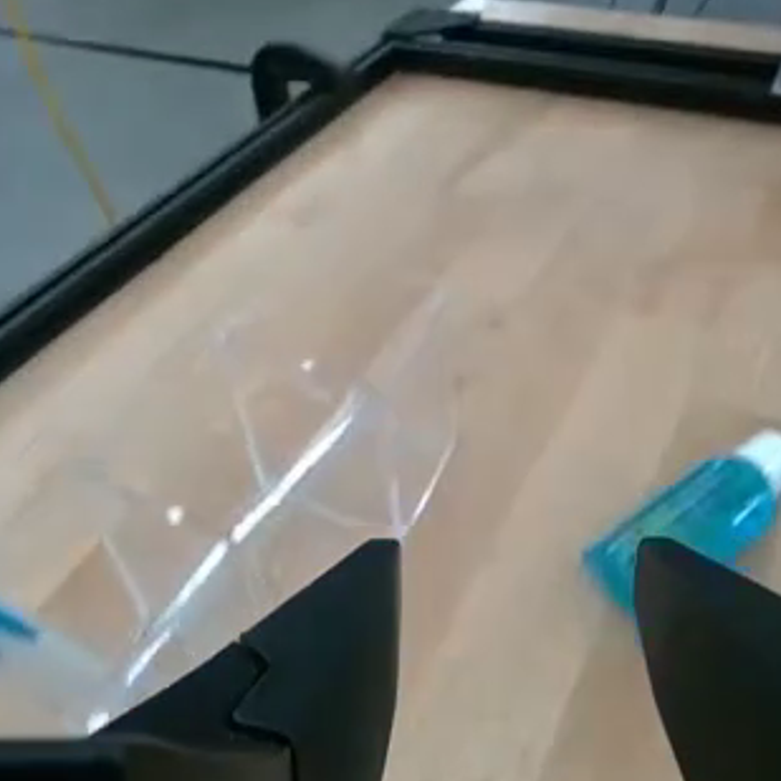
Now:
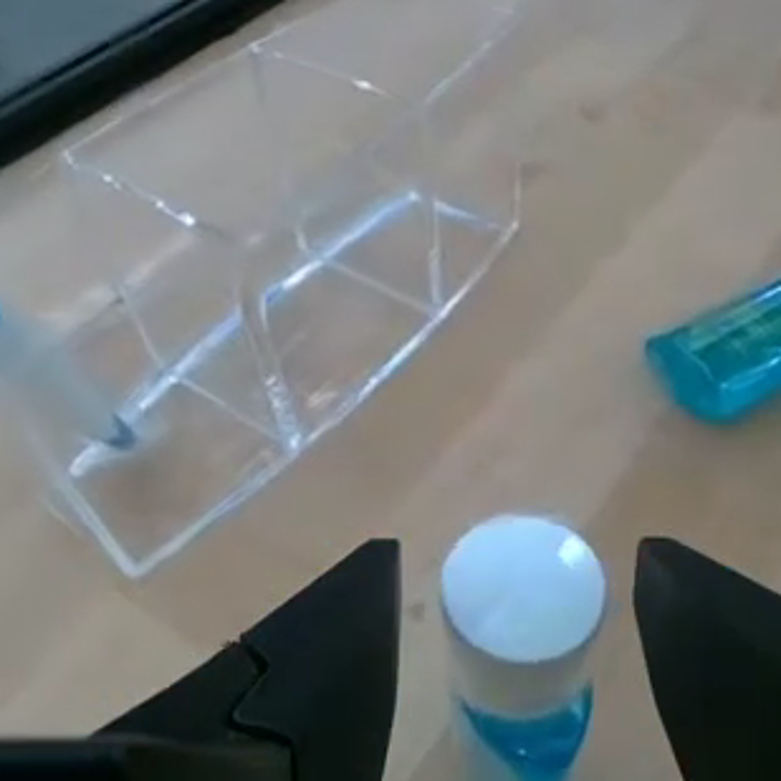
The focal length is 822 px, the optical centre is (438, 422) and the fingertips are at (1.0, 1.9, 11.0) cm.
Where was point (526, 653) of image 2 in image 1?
out of view
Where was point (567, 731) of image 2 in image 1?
out of view
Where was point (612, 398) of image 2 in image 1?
[559, 604]
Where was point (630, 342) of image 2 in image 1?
[565, 549]
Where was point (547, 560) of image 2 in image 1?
out of view
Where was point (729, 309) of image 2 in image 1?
[646, 514]
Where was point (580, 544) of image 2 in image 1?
out of view
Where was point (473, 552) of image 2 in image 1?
out of view
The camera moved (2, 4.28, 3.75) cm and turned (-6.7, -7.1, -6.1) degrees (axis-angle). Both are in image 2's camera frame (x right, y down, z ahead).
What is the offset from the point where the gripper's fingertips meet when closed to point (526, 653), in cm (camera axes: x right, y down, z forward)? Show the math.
Match in image 1: out of view, so can't triangulate
Estimated depth ~ 10.3 cm
Right of the camera = (x - centre x) * depth / focal length = (526 - 438) * 10.3 / 822 = 1.1 cm
Down from the camera = (y - centre y) * depth / focal length = (653 - 422) * 10.3 / 822 = 2.9 cm
From the fingertips = (right, down, depth) - fingertips = (1.1, 2.9, 10.3) - (1.0, 1.9, 11.0) = (0.1, 1.0, -0.7) cm
Would the fingertips close on that exact spot? yes
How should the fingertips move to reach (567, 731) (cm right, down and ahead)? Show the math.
Match in image 1: out of view, so can't triangulate
Estimated depth ~ 12.2 cm
Right of the camera = (x - centre x) * depth / focal length = (567 - 438) * 12.2 / 822 = 1.9 cm
Down from the camera = (y - centre y) * depth / focal length = (731 - 422) * 12.2 / 822 = 4.6 cm
From the fingertips = (right, down, depth) - fingertips = (1.9, 4.6, 12.2) - (1.0, 1.9, 11.0) = (0.9, 2.7, 1.2) cm
Would the fingertips close on that exact spot? no
